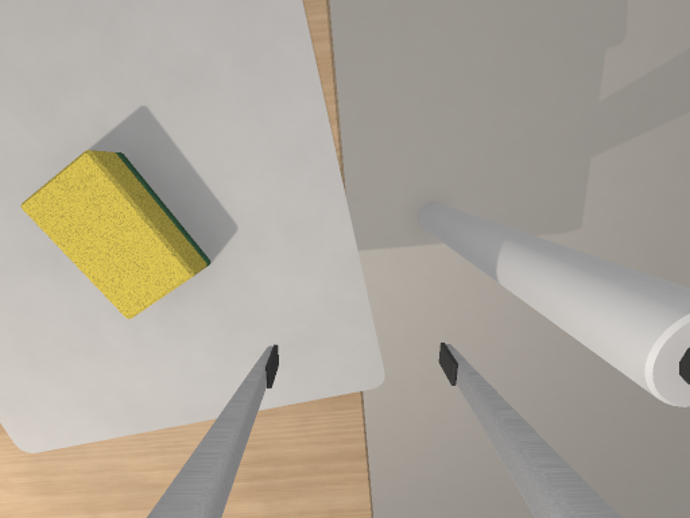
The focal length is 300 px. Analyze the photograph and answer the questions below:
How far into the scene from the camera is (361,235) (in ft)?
3.137

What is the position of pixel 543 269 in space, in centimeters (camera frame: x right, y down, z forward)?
(23.7, 1.2, 35.7)

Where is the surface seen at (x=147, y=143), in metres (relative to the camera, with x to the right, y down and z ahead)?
(-0.132, -0.077, 0.200)

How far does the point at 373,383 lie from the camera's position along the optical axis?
254 mm

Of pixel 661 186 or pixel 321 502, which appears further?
pixel 661 186

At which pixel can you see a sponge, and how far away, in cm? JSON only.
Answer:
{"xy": [116, 231], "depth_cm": 18.7}

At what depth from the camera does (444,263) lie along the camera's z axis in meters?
0.983

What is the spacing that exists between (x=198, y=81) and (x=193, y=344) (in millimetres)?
191

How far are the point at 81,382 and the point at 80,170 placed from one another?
186mm

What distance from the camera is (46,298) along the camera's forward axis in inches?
9.11

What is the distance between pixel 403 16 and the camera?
2.596 ft

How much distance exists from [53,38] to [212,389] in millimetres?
264

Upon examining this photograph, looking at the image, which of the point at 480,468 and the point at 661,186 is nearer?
the point at 661,186

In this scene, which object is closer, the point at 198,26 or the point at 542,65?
the point at 198,26

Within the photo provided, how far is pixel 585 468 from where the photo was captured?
1.233 m

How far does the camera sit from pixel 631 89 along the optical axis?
2.759 feet

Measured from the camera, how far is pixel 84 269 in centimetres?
19.4

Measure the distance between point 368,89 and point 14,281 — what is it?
2.775 ft
